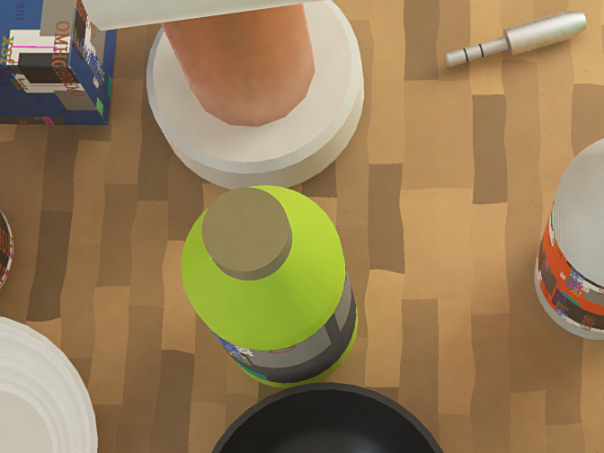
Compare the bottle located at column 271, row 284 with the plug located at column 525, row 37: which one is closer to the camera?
The bottle

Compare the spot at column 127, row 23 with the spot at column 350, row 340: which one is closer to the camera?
The spot at column 127, row 23

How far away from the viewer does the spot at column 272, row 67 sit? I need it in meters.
0.522 metres

